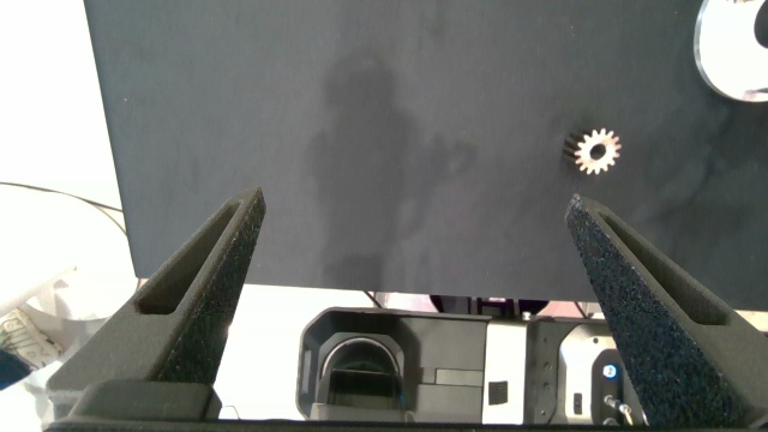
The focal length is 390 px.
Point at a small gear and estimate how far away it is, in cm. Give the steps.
Pixel: (591, 149)
Opposite edges: (589, 134), (598, 173)
Size in pixels = √((598 − 589)² + (173 − 134)²) = 40 px
Actual size ≈ 3.8 cm
Distance = focal length × actual size / size in pixels = 390 × 3.8 / 40 = 37.0 cm
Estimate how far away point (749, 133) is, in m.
0.37
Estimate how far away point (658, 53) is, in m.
0.35
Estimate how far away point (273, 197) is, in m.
0.39
